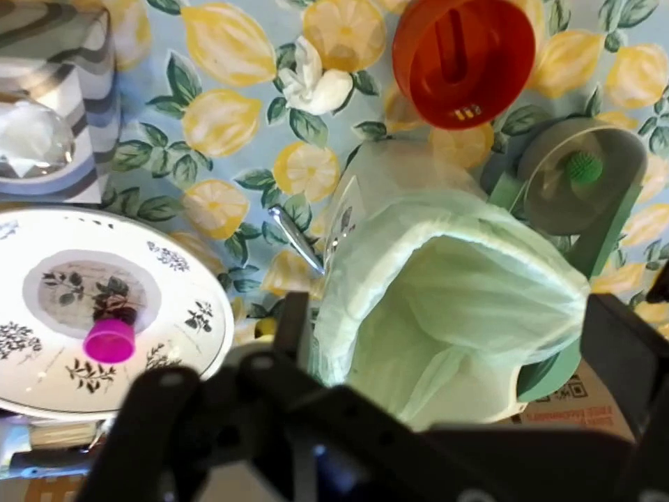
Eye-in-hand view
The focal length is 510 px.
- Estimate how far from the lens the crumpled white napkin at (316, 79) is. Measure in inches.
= 18.7
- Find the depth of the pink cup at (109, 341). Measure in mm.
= 639
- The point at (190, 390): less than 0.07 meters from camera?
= No
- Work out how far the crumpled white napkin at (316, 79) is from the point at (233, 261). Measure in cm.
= 25.6
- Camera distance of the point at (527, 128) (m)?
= 0.582
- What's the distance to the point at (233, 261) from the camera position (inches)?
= 24.9
